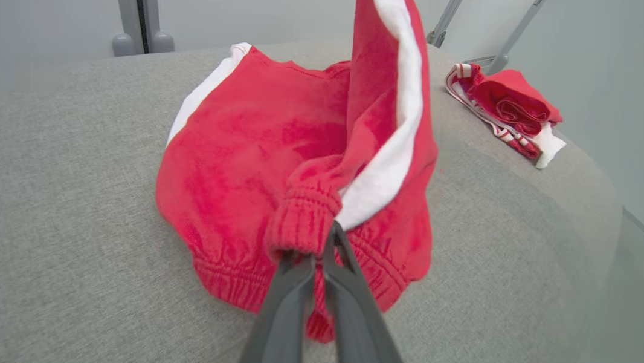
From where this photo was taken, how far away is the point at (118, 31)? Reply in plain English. In this image, the depth of the point at (118, 31) is roughly 0.562 m.
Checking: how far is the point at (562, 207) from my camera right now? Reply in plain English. In camera coordinates, the point at (562, 207) has a depth of 0.342 m.
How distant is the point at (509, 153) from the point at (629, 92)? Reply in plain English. The estimated distance from the point at (509, 153) to the point at (629, 92) is 0.931 m.
